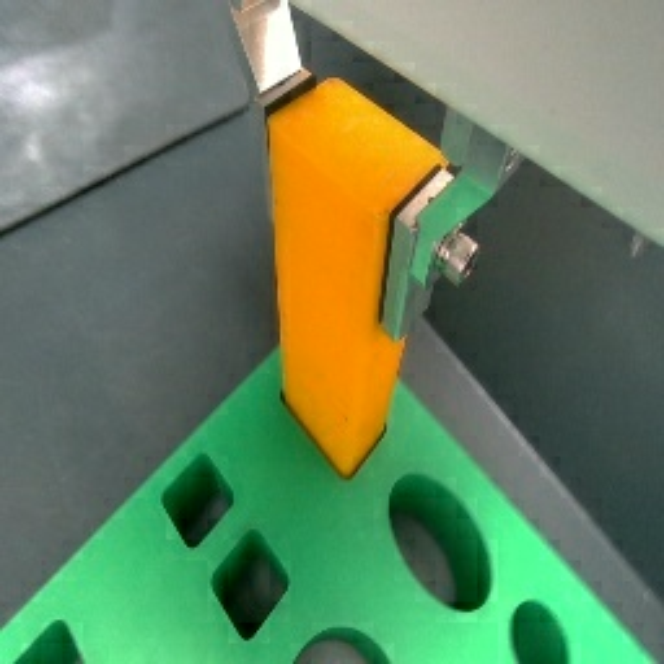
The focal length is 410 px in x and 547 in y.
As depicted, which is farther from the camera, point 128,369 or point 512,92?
point 128,369

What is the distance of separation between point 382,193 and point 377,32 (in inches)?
1.28

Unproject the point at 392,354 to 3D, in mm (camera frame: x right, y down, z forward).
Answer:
(28, 7, 164)

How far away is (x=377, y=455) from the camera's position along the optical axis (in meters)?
0.21

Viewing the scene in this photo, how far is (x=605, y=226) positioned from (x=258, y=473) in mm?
207

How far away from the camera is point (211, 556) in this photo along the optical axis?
18.3 centimetres

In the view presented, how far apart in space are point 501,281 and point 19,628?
0.28 m

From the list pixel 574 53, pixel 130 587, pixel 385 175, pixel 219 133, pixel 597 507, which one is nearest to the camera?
pixel 574 53

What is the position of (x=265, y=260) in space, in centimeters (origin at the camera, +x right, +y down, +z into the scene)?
(-4.7, -4.3, 32.3)

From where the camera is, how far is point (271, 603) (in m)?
0.22

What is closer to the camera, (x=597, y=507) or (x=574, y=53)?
(x=574, y=53)

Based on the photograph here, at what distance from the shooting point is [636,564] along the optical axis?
0.24 meters

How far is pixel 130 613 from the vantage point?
0.17m

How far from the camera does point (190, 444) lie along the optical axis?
0.20 m

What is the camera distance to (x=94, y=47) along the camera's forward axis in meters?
0.33

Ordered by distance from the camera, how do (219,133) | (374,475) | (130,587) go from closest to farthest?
(130,587) < (374,475) < (219,133)

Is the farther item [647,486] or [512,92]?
[647,486]

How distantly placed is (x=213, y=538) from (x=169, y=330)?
13.8 centimetres

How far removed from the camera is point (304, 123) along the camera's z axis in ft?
0.40

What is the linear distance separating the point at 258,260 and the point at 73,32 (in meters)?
0.20

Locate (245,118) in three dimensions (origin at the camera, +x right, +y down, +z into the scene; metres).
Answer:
(-0.078, -0.158, 0.396)

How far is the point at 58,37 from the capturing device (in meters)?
0.32

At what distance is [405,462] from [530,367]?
0.365ft
